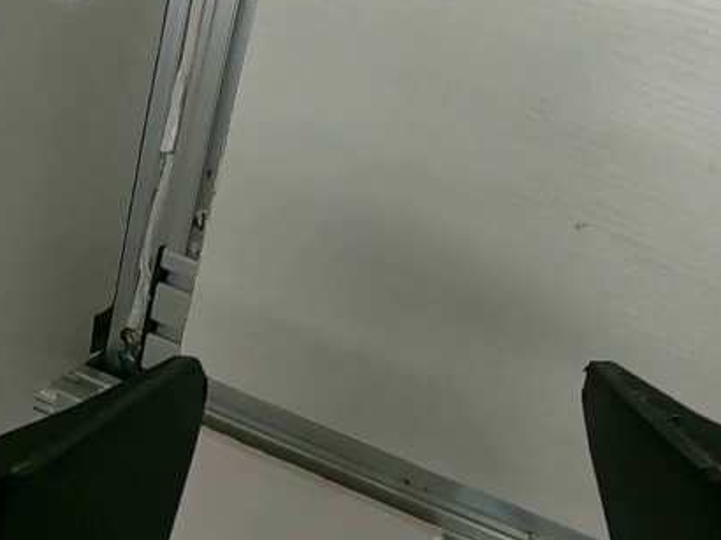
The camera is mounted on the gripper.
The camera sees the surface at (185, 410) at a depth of 14.5 cm.
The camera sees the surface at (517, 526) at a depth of 31.8 cm.
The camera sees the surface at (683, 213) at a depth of 25.9 cm.
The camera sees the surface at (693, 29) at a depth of 24.2 cm.
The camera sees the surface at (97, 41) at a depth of 31.0 cm.
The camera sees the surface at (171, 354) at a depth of 36.5 cm.
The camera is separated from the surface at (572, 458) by 29.9 cm.
